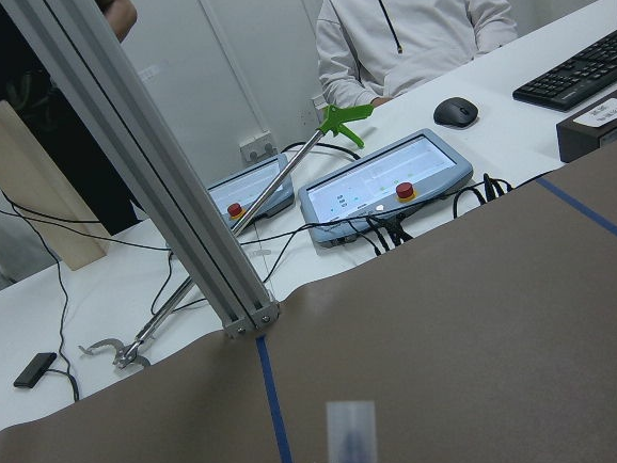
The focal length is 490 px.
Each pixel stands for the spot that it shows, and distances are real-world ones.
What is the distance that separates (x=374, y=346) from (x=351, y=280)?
4.44 inches

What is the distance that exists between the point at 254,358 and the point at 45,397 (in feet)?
1.63

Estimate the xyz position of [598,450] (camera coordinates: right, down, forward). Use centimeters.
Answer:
(21.1, 16.0, 35.6)

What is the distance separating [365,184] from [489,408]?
570mm

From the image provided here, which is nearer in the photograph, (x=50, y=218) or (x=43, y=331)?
(x=43, y=331)

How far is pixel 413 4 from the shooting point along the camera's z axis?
5.008 feet

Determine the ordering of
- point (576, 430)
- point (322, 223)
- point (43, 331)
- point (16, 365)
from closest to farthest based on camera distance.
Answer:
point (576, 430) < point (322, 223) < point (16, 365) < point (43, 331)

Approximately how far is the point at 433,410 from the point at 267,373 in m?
0.19

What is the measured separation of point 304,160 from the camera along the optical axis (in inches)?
46.37

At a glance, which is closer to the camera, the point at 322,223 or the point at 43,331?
the point at 322,223

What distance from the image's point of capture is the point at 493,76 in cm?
114.3

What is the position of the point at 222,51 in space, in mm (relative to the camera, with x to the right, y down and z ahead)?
(-403, -845, 2310)

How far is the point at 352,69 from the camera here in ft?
5.53

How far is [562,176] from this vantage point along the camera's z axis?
0.61 m

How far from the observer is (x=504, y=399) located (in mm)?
415

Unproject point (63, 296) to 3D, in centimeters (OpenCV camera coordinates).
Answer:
(-55.1, 14.5, 111.3)

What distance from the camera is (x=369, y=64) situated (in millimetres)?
1601

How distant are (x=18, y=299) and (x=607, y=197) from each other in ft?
4.06

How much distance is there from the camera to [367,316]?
551 mm

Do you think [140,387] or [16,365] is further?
[16,365]

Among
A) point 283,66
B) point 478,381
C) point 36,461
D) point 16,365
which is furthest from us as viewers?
point 283,66

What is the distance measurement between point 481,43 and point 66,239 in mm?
1309

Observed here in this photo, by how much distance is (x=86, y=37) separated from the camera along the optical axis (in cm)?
41.5
